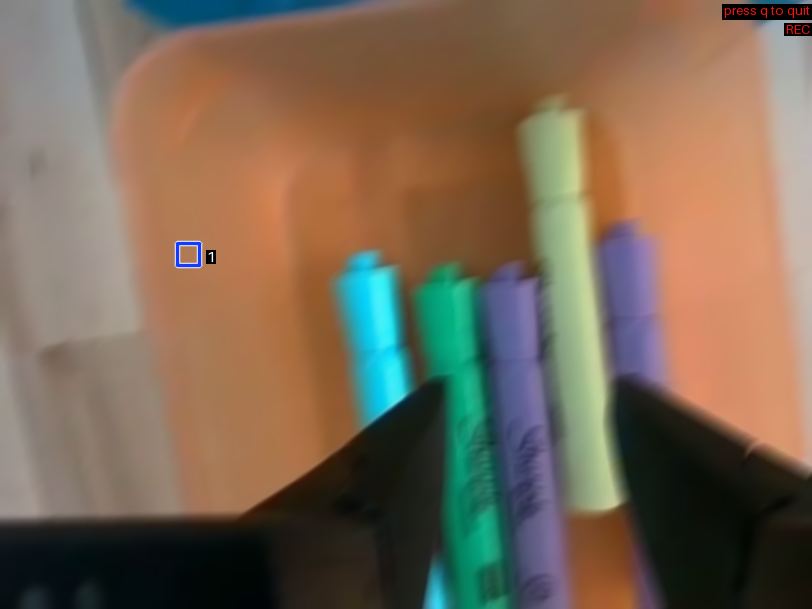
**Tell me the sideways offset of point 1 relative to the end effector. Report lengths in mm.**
106 millimeters to the left

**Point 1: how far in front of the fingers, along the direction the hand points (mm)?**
73 millimeters

